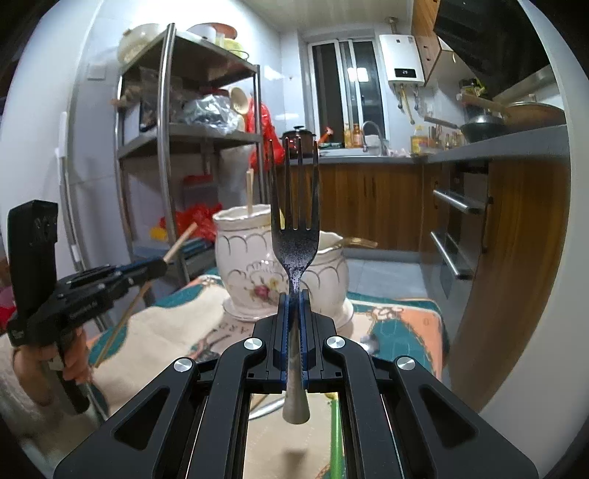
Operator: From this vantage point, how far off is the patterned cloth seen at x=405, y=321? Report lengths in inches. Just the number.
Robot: 10.7
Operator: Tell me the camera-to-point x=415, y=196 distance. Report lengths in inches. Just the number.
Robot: 56.0
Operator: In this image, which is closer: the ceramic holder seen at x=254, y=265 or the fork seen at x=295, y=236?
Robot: fork
